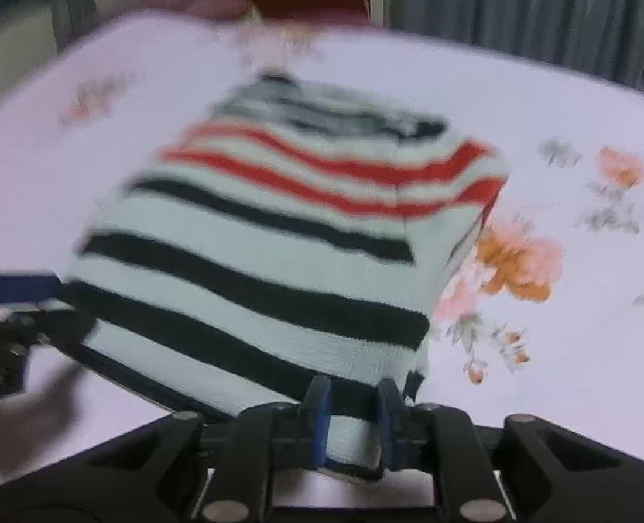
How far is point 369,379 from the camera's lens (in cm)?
15.8

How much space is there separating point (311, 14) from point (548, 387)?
5.315 feet

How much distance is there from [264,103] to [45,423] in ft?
0.85

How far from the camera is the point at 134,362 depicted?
0.589 ft

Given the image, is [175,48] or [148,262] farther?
[175,48]

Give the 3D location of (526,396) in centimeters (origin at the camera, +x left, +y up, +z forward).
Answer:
(-9.6, -6.4, 18.2)

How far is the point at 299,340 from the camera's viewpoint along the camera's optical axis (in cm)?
17.2

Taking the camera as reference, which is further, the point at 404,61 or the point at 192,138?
the point at 404,61

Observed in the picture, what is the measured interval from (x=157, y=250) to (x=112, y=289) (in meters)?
0.03

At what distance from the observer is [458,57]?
46.7cm

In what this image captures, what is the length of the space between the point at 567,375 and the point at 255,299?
15.6cm

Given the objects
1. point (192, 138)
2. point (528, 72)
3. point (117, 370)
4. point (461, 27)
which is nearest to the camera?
point (117, 370)

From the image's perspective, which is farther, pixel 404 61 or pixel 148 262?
pixel 404 61

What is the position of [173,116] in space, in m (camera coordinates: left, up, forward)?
(0.148, 0.144, 0.397)

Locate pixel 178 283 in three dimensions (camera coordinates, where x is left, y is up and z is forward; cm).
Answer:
(6.7, -0.9, 19.3)

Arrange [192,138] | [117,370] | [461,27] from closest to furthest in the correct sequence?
[117,370], [192,138], [461,27]

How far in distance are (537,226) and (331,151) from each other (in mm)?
142

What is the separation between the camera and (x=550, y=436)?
0.249 ft

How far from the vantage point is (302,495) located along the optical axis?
161 millimetres

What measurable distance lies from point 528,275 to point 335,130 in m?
0.15

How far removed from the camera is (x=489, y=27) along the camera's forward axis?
4.008 ft

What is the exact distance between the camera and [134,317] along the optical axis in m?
0.19

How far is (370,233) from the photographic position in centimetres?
20.8
